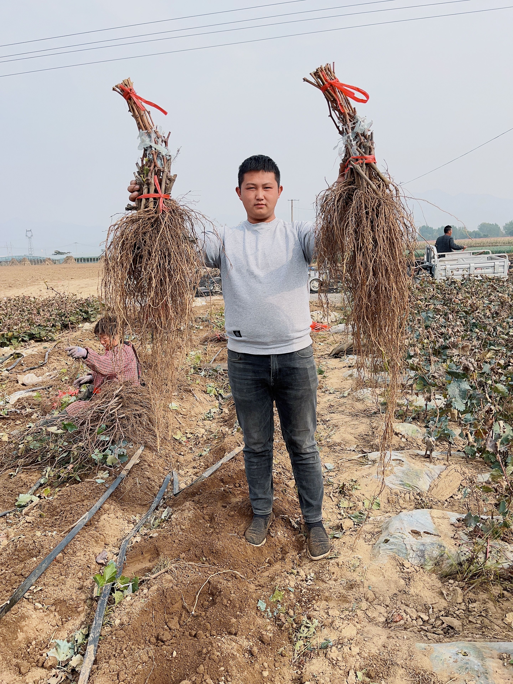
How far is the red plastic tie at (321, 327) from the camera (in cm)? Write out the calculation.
Edges: (310, 324), (329, 329)
True span ≈ 31.4 cm
Span in the image = √((329 - 310)² + (329 - 324)²) = 20 px
Focal length ≈ 490 px
Depth = focal length × true span / span in the image = 490 × 31.4 / 20 = 769.3 cm
